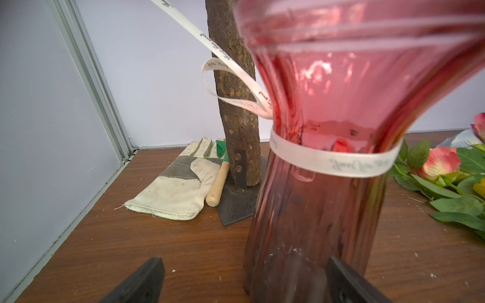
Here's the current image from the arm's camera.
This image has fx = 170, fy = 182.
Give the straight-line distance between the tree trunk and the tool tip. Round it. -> Approx. 7 in.
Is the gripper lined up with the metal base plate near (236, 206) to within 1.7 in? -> Nope.
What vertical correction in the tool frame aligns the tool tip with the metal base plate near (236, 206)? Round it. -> Down 4 in.
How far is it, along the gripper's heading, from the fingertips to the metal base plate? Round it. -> Approx. 6 in.
